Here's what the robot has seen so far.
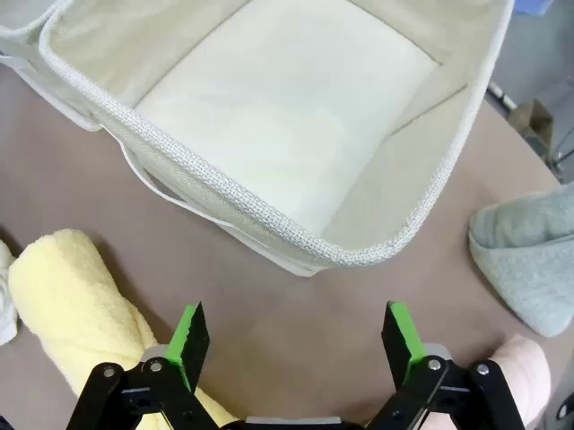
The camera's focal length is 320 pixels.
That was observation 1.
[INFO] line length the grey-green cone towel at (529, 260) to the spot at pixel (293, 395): 21.7cm
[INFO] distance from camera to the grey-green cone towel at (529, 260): 20.1cm
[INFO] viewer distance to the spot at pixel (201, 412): 7.4cm
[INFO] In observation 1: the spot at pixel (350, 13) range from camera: 29.9cm
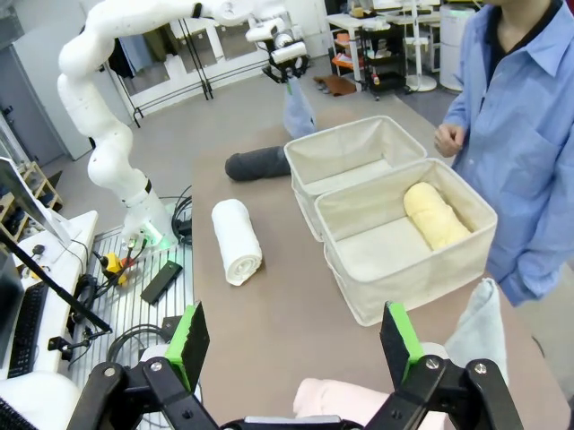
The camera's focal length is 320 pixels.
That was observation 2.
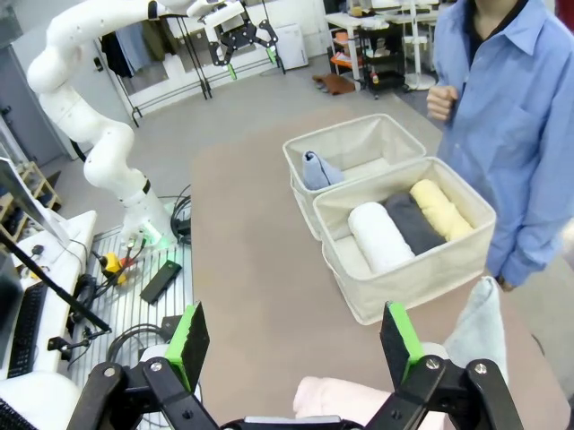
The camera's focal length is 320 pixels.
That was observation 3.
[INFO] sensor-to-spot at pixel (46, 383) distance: 32.2cm
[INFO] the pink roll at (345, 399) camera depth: 40.4cm
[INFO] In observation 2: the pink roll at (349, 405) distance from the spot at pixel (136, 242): 87.9cm
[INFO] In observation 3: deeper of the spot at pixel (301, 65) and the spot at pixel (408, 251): the spot at pixel (301, 65)
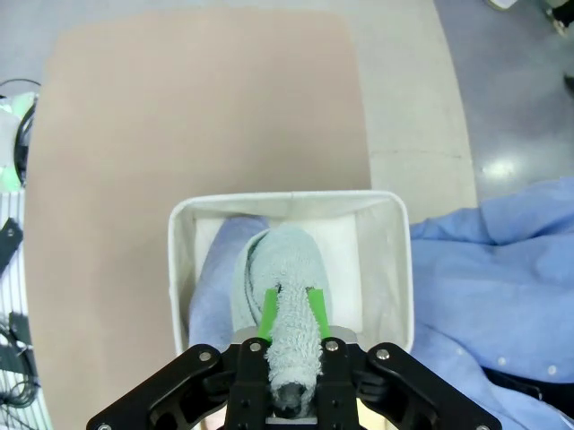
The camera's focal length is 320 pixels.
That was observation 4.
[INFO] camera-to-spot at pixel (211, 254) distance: 41.8cm
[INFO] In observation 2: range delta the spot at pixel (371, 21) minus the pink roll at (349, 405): 224.0cm
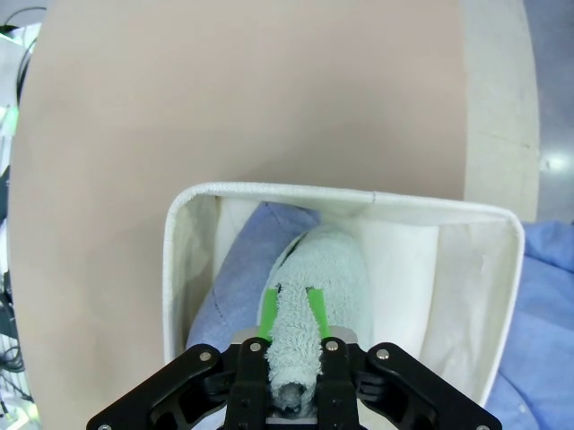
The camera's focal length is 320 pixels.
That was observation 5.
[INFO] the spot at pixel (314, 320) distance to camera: 11.7cm
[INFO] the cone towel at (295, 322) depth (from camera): 11.4cm
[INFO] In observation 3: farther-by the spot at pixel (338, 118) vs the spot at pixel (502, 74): 62.7cm
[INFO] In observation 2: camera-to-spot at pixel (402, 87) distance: 297.8cm
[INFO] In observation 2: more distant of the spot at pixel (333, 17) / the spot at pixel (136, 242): the spot at pixel (333, 17)
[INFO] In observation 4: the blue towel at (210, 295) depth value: 34.4cm
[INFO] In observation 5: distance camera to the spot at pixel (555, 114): 127.0cm
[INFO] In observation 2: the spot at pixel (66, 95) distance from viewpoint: 67.7cm
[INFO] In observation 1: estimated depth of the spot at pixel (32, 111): 24.1cm
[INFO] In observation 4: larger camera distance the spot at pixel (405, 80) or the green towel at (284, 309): the spot at pixel (405, 80)
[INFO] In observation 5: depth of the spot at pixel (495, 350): 23.6cm
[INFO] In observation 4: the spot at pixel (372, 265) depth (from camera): 46.8cm
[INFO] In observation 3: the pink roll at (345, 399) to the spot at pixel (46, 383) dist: 42.5cm
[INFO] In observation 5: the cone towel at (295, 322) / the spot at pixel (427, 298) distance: 29.8cm
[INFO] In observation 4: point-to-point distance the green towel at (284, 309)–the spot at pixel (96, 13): 147.5cm
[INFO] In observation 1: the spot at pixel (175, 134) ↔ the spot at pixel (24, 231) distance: 16.9cm
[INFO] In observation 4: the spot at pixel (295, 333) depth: 10.8cm
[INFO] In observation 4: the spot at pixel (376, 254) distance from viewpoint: 46.1cm
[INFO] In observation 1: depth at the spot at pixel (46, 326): 15.2cm
